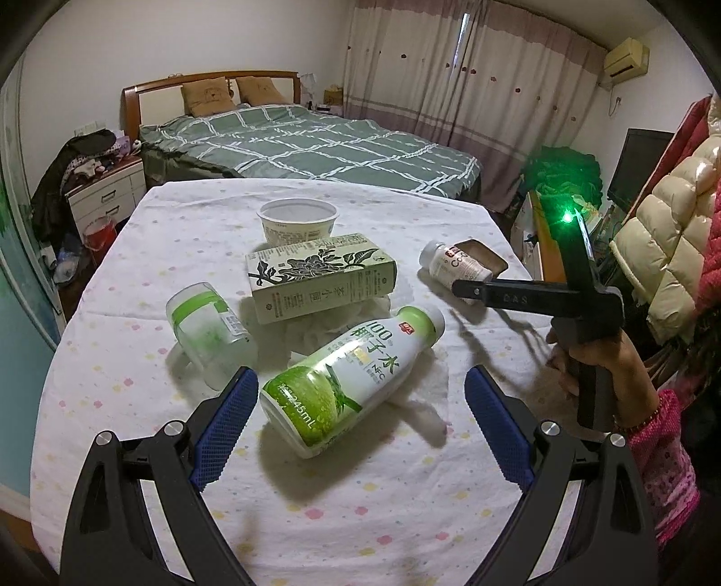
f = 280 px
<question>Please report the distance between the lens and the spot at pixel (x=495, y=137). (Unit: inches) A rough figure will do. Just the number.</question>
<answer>91</answer>
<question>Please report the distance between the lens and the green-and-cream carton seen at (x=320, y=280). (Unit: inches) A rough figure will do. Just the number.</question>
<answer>8</answer>
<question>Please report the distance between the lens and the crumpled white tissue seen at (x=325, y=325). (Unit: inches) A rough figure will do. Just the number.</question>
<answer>9</answer>
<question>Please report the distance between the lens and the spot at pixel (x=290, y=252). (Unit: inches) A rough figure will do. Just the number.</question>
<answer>10</answer>
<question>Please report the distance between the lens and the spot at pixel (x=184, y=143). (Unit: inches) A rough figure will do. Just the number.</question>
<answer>48</answer>
